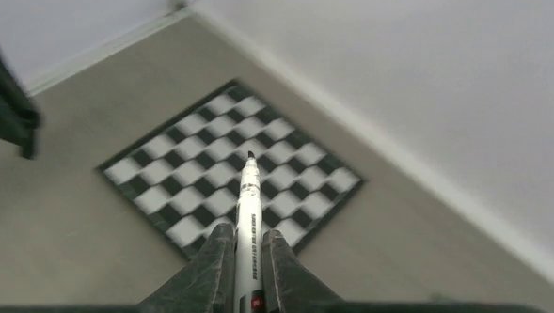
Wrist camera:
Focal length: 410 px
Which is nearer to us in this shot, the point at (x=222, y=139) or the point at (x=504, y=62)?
the point at (x=504, y=62)
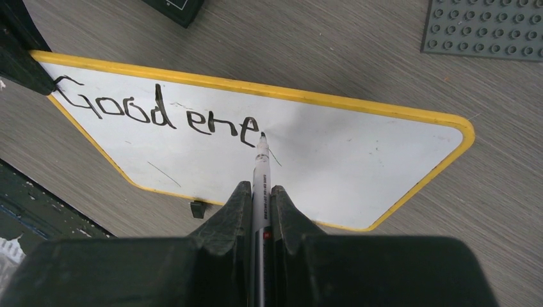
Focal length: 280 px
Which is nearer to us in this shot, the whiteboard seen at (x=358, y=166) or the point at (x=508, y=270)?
the whiteboard seen at (x=358, y=166)
